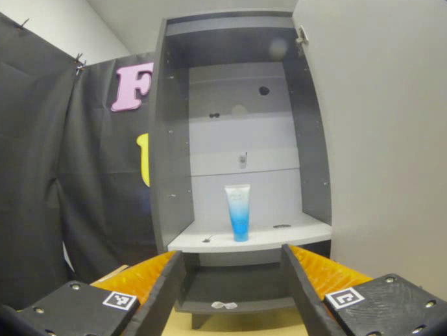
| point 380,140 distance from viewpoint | 8.8 in. |
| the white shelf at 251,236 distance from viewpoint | 17.3 in. |
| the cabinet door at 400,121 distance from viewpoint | 7.0 in. |
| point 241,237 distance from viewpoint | 16.6 in. |
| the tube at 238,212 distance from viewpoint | 16.9 in. |
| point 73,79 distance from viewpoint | 38.8 in. |
